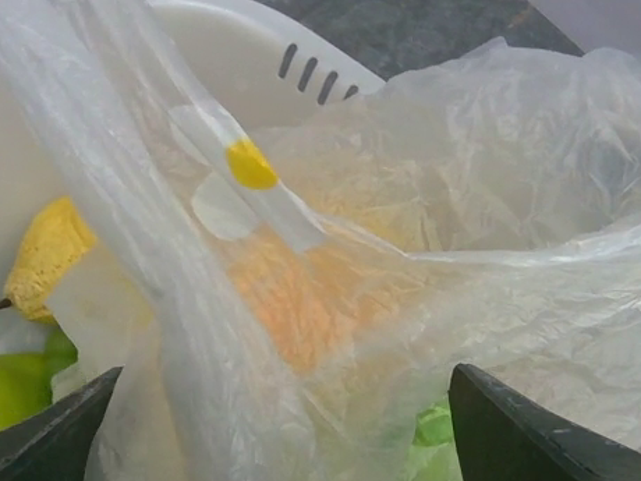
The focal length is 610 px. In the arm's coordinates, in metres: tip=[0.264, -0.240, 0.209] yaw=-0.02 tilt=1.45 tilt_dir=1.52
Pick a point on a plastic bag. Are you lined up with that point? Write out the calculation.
Plastic bag: at (552, 205)
Spot straight below the gripper: (294, 380)
Offset right in the picture ≈ 0.076 m
Offset up in the picture ≈ 0.060 m
Picture right, in the arm's axes = (cos(yaw), sin(yaw)) = (cos(-0.02), sin(-0.02)) = (1.000, -0.020)
Picture up, in the arm's axes = (-sin(yaw), cos(yaw)) = (0.020, 1.000)
Move = offset right · picture right + offset up · picture up = 0.076 · (1.000, -0.020) + 0.060 · (0.020, 1.000) = (0.077, 0.058) m
New position = tip + move = (0.264, -0.240) + (0.077, 0.058) = (0.341, -0.182) m
Length of the move = √(0.077² + 0.058²) = 0.096 m
Lined up (within 0.02 m)? 0.096 ≥ 0.02, so no
